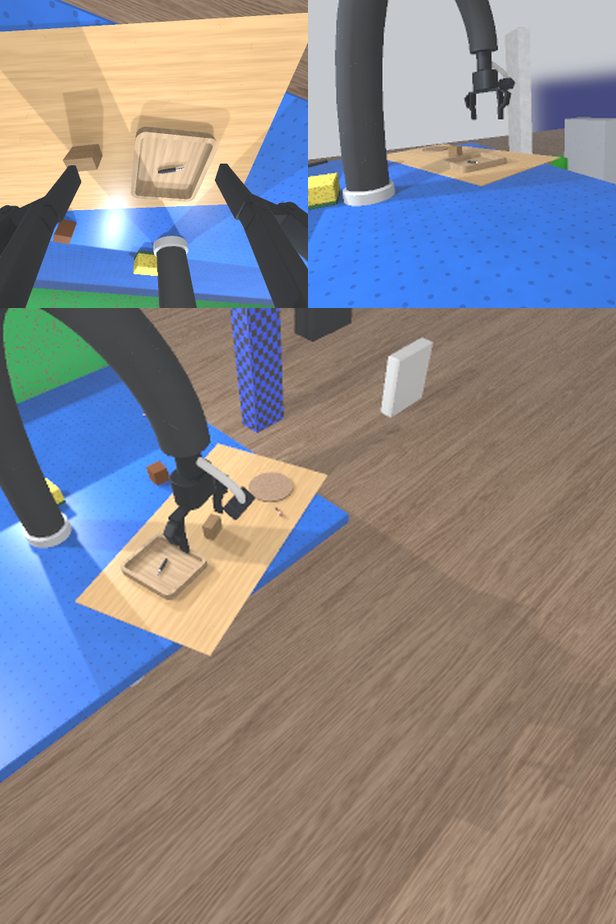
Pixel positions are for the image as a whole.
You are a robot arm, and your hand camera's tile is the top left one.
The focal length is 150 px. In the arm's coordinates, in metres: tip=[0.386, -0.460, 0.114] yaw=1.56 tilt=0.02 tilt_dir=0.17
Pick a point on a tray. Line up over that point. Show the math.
Tray: pixel (170, 158)
Where the gripper would land: (146, 117)
Error right in the image ≈ 0.036 m
Error up in the image ≈ -0.067 m
Image right, in the arm's axes = (cos(yaw), sin(yaw)) = (cos(1.56), sin(1.56)) = (0.011, 1.000)
Image up, in the arm's axes = (-sin(yaw), cos(yaw)) = (-1.000, 0.011)
Move = error right · image right + error up · image up = 0.036 · (0.011, 1.000) + (-0.067) · (-1.000, 0.011) = (0.067, 0.035) m
Goal = tip + move = (0.386, -0.460) + (0.067, 0.035) = (0.453, -0.425) m
Distance to move = √(0.067² + 0.035²) = 0.076 m
Already lined up (within 0.02 m)? 0.076 ≥ 0.02, so no
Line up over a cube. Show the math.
Cube: pixel (64, 232)
Where the gripper would land: (146, 117)
Error right in the image ≈ -0.179 m
Error up in the image ≈ -0.242 m
Image right, in the arm's axes = (cos(yaw), sin(yaw)) = (cos(1.56), sin(1.56)) = (0.011, 1.000)
Image up, in the arm's axes = (-sin(yaw), cos(yaw)) = (-1.000, 0.011)
Move = error right · image right + error up · image up = -0.179 · (0.011, 1.000) + (-0.242) · (-1.000, 0.011) = (0.240, -0.182) m
Goal = tip + move = (0.386, -0.460) + (0.240, -0.182) = (0.626, -0.642) m
Distance to move = √(0.240² + (-0.182)²) = 0.301 m
Already lined up (within 0.02 m)? 0.301 ≥ 0.02, so no
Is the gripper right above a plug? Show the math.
Plug: pixel (169, 170)
Where the gripper would land: (146, 117)
Error right in the image ≈ 0.035 m
Error up in the image ≈ -0.087 m
Image right, in the arm's axes = (cos(yaw), sin(yaw)) = (cos(1.56), sin(1.56)) = (0.011, 1.000)
Image up, in the arm's axes = (-sin(yaw), cos(yaw)) = (-1.000, 0.011)
Move = error right · image right + error up · image up = 0.035 · (0.011, 1.000) + (-0.087) · (-1.000, 0.011) = (0.087, 0.034) m
Goal = tip + move = (0.386, -0.460) + (0.087, 0.034) = (0.473, -0.426) m
Distance to move = √(0.087² + 0.034²) = 0.093 m
Lined up (within 0.02 m)? 0.093 ≥ 0.02, so no
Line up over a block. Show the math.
Block: pixel (84, 157)
Where the gripper would land: (146, 117)
Error right in the image ≈ -0.083 m
Error up in the image ≈ -0.041 m
Image right, in the arm's axes = (cos(yaw), sin(yaw)) = (cos(1.56), sin(1.56)) = (0.011, 1.000)
Image up, in the arm's axes = (-sin(yaw), cos(yaw)) = (-1.000, 0.011)
Move = error right · image right + error up · image up = -0.083 · (0.011, 1.000) + (-0.041) · (-1.000, 0.011) = (0.040, -0.083) m
Goal = tip + move = (0.386, -0.460) + (0.040, -0.083) = (0.426, -0.543) m
Distance to move = √(0.040² + (-0.083)²) = 0.092 m
Already lined up (within 0.02 m)? 0.092 ≥ 0.02, so no
